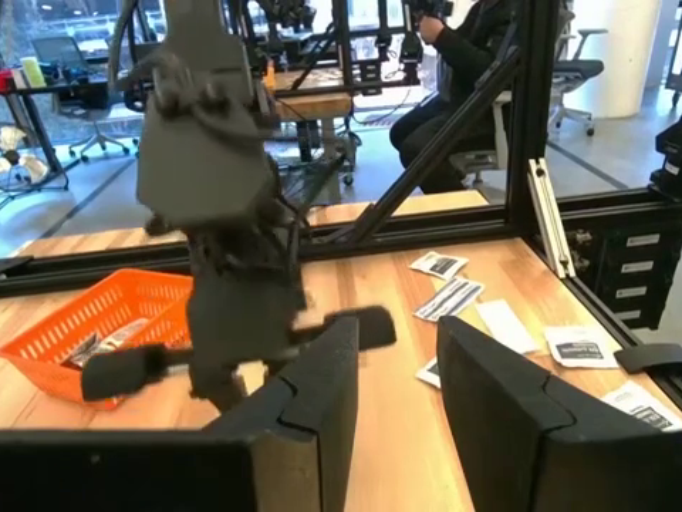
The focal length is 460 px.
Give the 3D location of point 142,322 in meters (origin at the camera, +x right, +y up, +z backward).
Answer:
(-0.229, -0.077, -0.541)

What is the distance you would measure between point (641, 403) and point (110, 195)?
3870 millimetres

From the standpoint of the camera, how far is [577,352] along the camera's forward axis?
1.372 ft

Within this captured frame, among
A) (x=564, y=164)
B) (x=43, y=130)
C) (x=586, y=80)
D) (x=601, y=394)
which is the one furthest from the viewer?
(x=43, y=130)

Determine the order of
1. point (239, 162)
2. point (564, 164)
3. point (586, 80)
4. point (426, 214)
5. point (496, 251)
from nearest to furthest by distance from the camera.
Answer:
point (239, 162) < point (496, 251) < point (426, 214) < point (564, 164) < point (586, 80)

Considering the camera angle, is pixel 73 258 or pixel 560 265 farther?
pixel 73 258

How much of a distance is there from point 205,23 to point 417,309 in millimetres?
360

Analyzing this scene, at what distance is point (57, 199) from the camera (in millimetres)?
3719

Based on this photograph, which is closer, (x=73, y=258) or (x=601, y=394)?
(x=601, y=394)

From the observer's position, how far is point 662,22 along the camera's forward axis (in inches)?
157.88

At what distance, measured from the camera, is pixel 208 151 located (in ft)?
0.74

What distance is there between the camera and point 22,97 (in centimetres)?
389.4

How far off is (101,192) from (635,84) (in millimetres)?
4499

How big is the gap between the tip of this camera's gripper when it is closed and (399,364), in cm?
33.8

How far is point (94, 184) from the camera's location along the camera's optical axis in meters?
3.90

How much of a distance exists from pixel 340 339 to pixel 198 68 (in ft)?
0.64

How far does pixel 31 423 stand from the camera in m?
0.42

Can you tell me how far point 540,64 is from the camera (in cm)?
52.6

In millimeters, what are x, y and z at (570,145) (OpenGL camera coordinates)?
(1754, 839, -3437)

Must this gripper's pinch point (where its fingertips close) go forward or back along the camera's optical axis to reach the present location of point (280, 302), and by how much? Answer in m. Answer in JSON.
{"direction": "forward", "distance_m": 0.145}

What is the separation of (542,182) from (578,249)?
0.449 ft

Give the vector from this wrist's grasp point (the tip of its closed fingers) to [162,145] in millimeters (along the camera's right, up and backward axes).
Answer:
(-101, 74, -118)

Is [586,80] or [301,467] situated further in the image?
[586,80]

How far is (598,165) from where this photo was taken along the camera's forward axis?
301.6cm

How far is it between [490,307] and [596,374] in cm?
12.9

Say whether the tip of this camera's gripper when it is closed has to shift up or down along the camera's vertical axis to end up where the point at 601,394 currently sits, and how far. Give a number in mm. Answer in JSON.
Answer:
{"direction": "down", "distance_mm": 96}

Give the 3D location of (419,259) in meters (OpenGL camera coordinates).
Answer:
(0.105, -0.005, -0.606)
